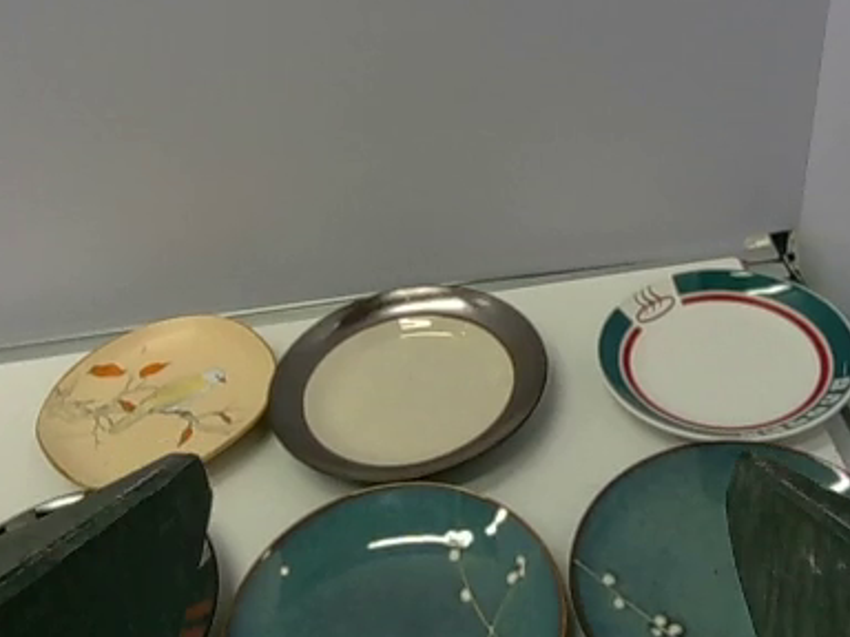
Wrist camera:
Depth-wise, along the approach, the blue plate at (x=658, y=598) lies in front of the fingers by 157 mm.
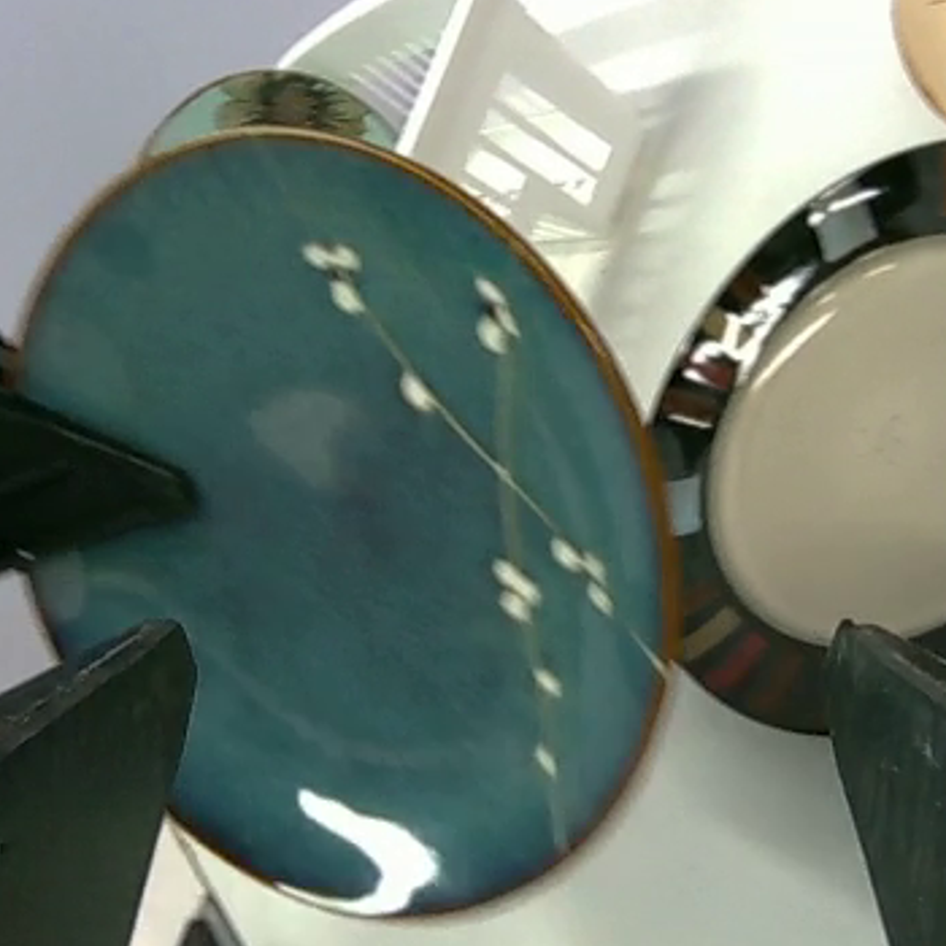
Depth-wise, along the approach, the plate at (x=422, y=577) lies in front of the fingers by 78 mm.
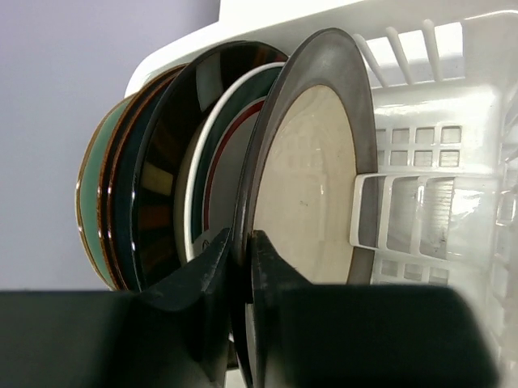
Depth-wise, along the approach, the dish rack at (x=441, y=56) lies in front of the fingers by 130 mm.
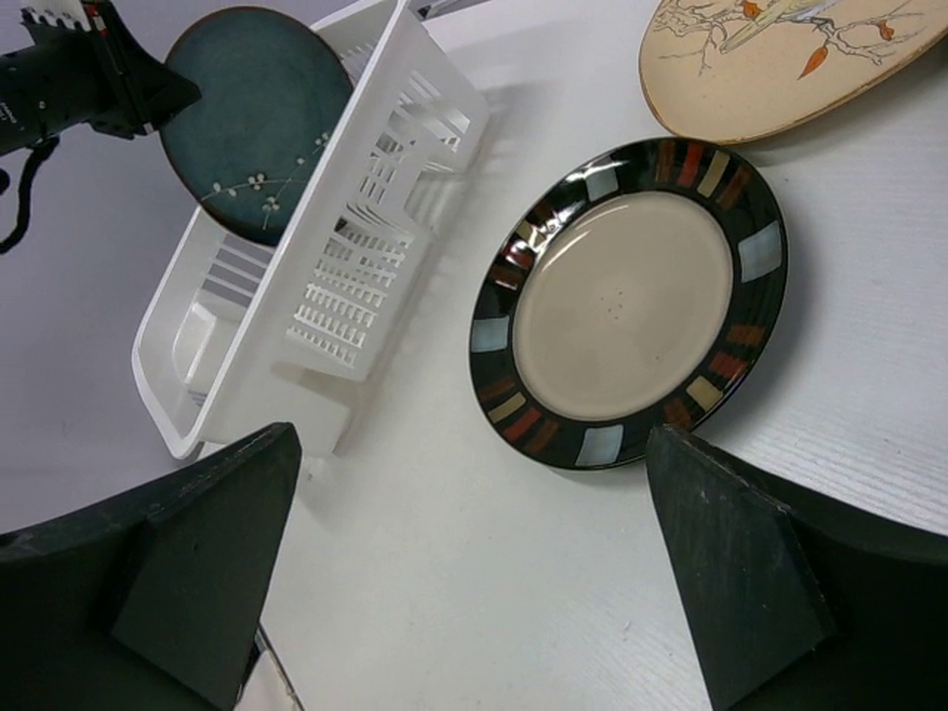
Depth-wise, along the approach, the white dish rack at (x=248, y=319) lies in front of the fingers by 225 mm.
